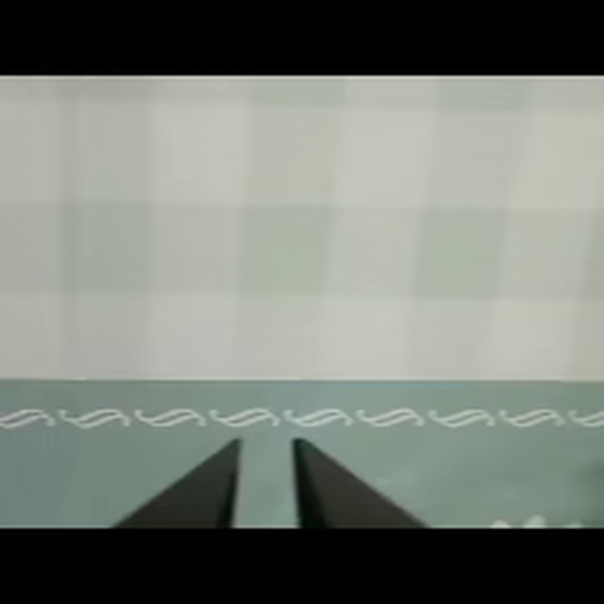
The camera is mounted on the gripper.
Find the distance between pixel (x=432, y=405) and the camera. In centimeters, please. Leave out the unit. 31.7
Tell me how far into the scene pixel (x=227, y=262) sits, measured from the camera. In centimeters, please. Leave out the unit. 29.0
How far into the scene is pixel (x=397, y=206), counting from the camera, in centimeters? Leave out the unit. 28.8
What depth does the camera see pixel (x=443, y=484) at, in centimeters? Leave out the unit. 32.6
